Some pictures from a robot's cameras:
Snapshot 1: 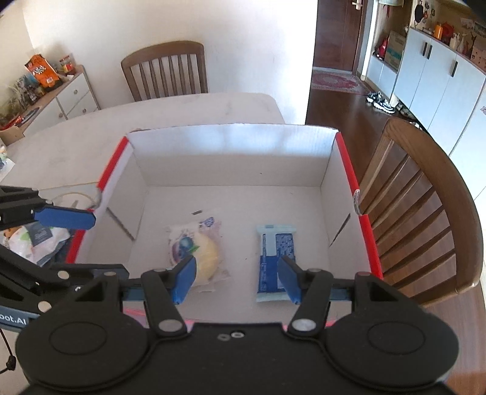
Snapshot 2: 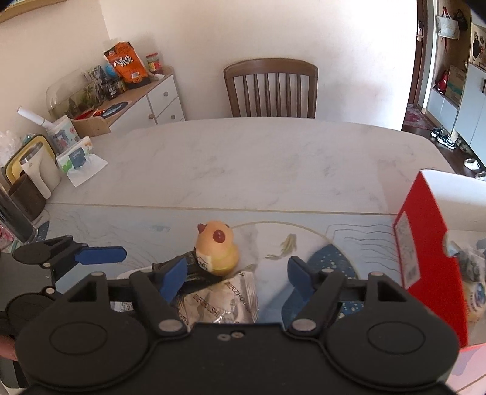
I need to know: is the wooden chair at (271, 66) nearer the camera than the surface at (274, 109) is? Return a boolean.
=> True
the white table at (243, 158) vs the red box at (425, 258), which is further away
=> white table
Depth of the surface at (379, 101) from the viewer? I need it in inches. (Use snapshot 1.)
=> 72.2
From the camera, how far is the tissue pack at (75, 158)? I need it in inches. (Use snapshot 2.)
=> 18.7
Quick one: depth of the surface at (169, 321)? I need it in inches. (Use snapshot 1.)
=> 2.2
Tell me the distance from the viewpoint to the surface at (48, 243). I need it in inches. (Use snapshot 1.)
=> 10.6
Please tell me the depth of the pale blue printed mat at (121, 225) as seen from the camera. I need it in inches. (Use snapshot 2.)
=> 14.2
